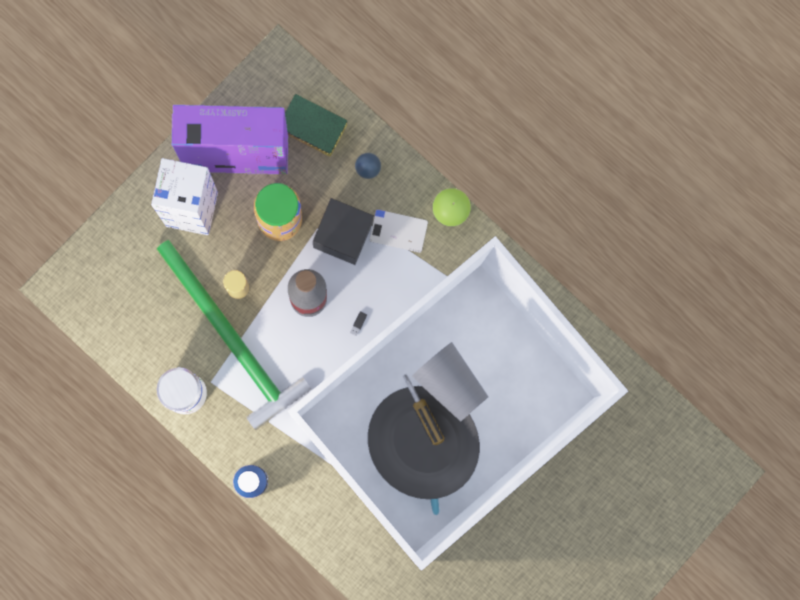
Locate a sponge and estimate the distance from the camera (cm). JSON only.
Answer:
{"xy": [314, 125], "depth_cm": 243.6}

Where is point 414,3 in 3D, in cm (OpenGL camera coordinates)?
(3.3, 68.4, -347.1)

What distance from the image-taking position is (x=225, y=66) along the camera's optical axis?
3.44 metres

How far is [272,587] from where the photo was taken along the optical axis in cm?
330.7

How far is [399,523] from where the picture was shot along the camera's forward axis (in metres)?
2.39

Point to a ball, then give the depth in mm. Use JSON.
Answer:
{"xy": [368, 165], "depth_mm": 2417}

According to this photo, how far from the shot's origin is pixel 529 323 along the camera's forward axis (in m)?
2.44

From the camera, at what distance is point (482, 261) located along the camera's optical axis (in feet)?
7.85

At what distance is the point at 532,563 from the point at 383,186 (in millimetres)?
653

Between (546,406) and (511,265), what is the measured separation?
0.30 metres

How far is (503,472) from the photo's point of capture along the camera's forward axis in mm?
2409

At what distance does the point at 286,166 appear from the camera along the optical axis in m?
2.41

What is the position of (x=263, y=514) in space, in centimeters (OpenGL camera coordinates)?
(-21.7, -34.0, -238.9)

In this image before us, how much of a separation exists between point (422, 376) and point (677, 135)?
1.47 metres

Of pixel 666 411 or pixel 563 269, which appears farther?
pixel 563 269

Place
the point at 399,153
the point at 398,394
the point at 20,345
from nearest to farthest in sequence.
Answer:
the point at 398,394, the point at 399,153, the point at 20,345

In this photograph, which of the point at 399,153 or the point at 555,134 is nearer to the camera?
the point at 399,153

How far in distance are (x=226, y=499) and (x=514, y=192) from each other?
37.28 inches

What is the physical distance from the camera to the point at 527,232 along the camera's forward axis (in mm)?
3421
